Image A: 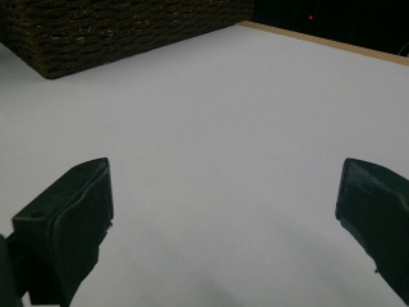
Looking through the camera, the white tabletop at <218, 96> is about 29 centimetres away.
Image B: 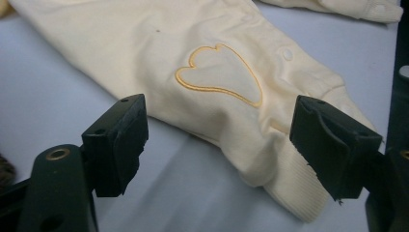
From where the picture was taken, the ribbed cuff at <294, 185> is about 10 centimetres away.
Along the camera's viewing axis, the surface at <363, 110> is 15 centimetres out.
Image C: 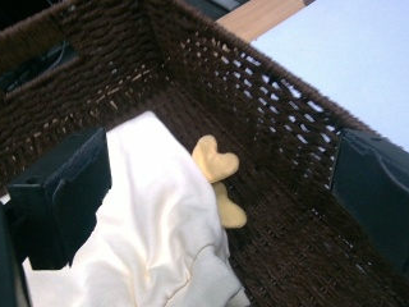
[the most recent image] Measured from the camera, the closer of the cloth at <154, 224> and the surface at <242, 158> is the cloth at <154, 224>.
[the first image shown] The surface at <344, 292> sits 14 centimetres from the camera.
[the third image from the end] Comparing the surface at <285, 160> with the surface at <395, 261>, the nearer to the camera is the surface at <395, 261>.
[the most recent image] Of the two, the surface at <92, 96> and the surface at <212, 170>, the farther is the surface at <92, 96>.
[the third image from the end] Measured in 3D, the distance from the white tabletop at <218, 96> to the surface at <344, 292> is 21 centimetres.
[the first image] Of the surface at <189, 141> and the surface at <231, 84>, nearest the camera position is the surface at <189, 141>.
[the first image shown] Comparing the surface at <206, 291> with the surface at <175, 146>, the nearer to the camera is the surface at <206, 291>.
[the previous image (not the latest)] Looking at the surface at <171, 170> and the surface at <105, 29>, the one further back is the surface at <105, 29>.
